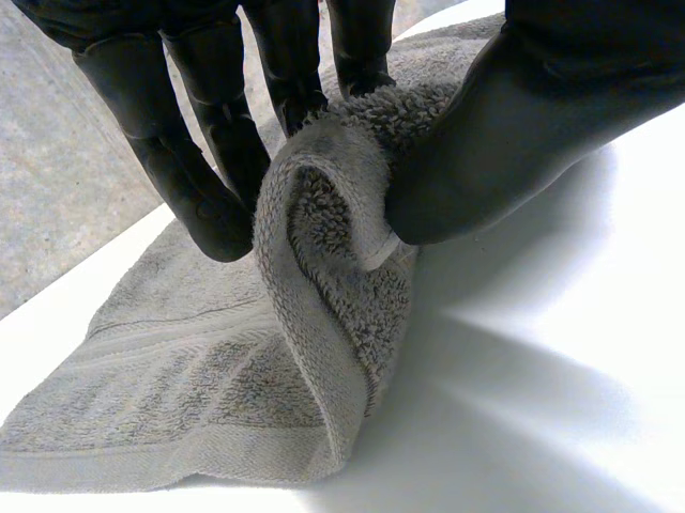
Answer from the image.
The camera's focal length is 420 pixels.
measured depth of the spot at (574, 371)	0.125 m
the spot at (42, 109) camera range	0.538 m
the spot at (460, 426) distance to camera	0.126 m
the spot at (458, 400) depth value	0.133 m
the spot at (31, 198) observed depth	0.548 m
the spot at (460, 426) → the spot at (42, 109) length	0.640 m
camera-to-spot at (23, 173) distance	0.538 m
